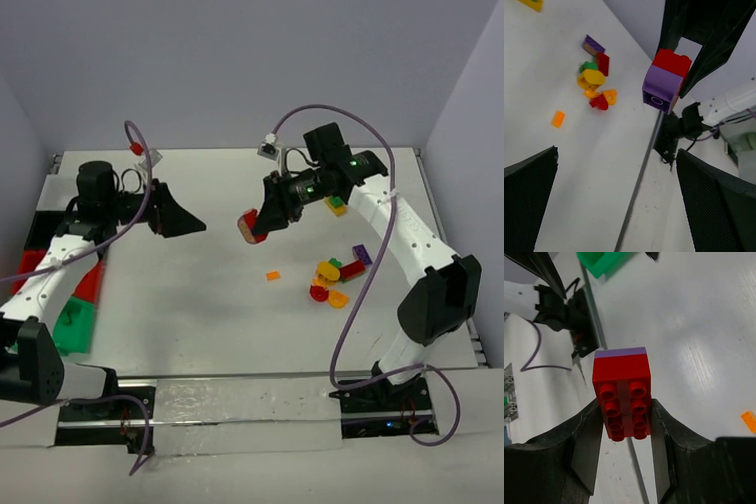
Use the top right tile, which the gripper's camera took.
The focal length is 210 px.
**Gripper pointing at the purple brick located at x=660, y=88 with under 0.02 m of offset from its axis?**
nope

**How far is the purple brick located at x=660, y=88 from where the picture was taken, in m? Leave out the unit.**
0.183

